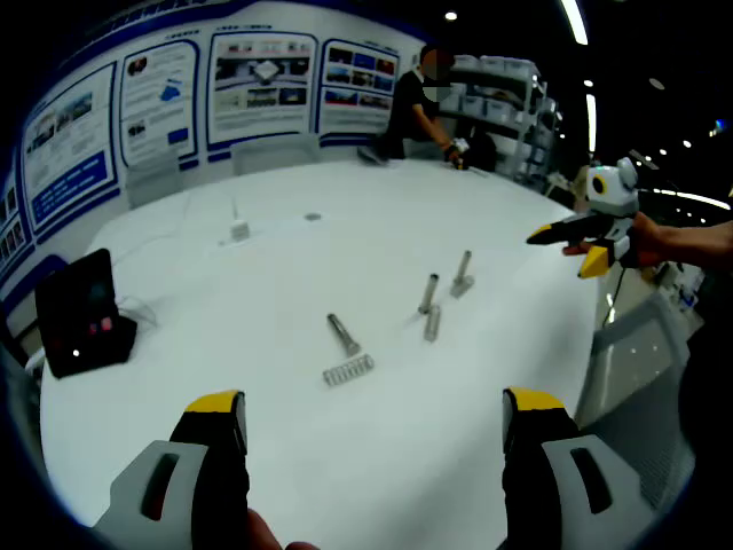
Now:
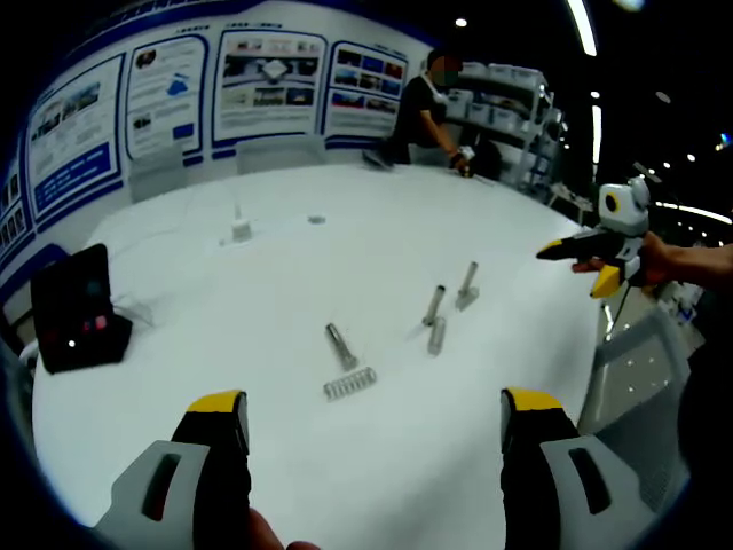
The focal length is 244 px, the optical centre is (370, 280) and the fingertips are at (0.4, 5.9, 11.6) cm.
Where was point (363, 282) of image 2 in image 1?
[360, 274]
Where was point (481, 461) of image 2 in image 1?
[482, 458]
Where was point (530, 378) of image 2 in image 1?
[528, 365]
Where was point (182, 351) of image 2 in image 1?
[185, 349]
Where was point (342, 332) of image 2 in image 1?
[343, 321]
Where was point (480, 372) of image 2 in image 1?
[478, 362]
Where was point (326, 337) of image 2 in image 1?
[328, 326]
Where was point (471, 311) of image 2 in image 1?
[467, 299]
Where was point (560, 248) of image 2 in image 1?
[550, 232]
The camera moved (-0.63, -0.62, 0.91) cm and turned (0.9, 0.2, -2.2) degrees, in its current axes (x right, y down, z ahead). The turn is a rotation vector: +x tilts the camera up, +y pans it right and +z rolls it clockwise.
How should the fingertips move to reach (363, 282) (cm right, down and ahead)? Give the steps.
In image 1: (360, 274)
Lens distortion: small
Corrected for the turn = (360, 274) rotated by (-0.9, -0.2, 2.2) degrees = (359, 277)
Disparity in y = 277 - 282 = -5 px, too small to triangulate
Estimated depth ≈ 36.0 cm
Right of the camera = (x - centre x) × depth / focal length = (363 - 370) × 36.0 / 244 = -1.0 cm
Down from the camera = (y - centre y) × depth / focal length = (282 - 280) × 36.0 / 244 = 0.3 cm
Offset = (right, down, depth) - fingertips = (-1.0, 0.3, 36.0) - (0.4, 5.9, 11.6) = (-1.4, -5.6, 24.4) cm
Is that point where the fingertips would close? no
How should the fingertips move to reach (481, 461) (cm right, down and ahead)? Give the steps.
In image 1: (482, 458)
Lens distortion: too large to triangulate
Estimated depth ≈ 16.5 cm
Right of the camera ≈ 10.5 cm
Down from the camera ≈ 17.0 cm
Offset = (right, down, depth) - fingertips = (10.5, 17.0, 16.5) - (0.4, 5.9, 11.6) = (10.1, 11.1, 4.9) cm
Is that point where the fingertips would close? no
